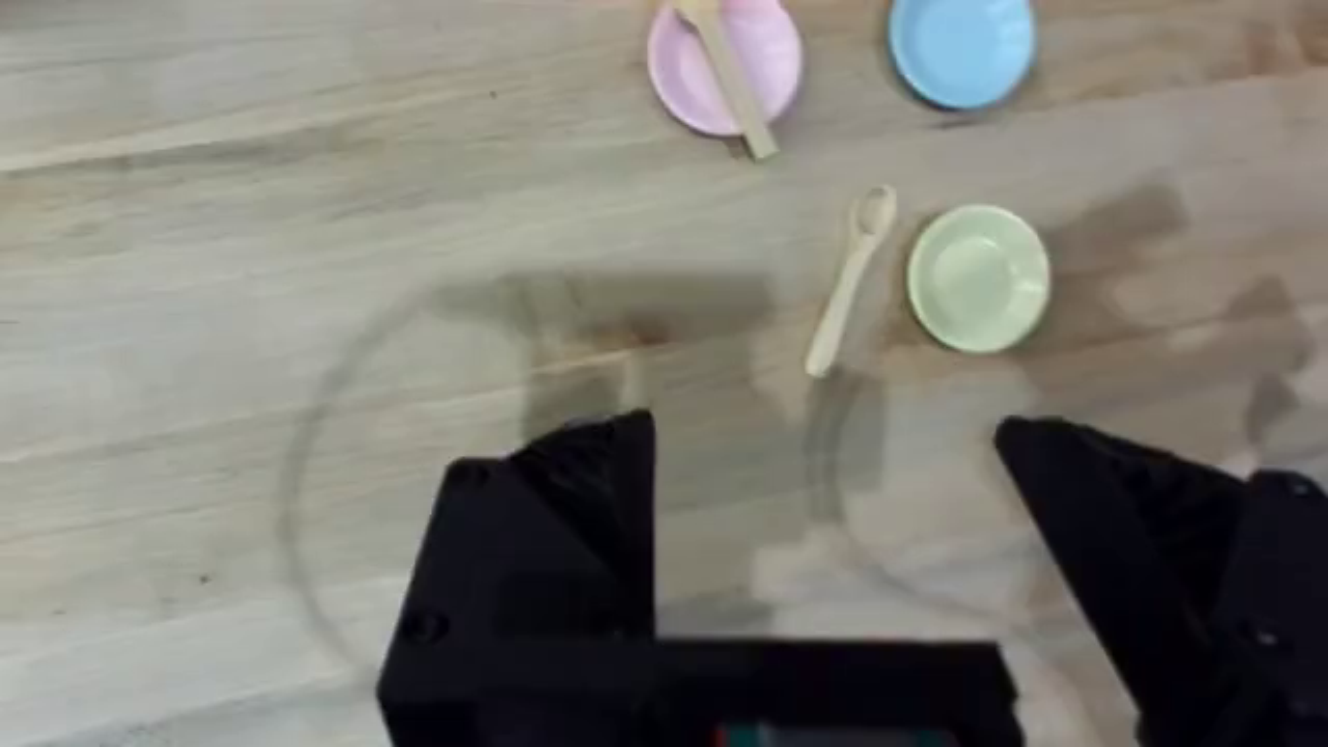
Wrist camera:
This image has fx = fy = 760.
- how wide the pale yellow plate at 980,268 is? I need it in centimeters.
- Somewhere near 8.1 centimeters.
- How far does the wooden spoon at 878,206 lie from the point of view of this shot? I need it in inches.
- Depth: 16.1 inches.
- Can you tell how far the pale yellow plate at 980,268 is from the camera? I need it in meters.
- Estimated at 0.412 meters.
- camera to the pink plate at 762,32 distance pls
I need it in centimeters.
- I'd estimate 39.1 centimeters.
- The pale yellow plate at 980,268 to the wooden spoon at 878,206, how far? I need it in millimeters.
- My estimate is 66 millimeters.
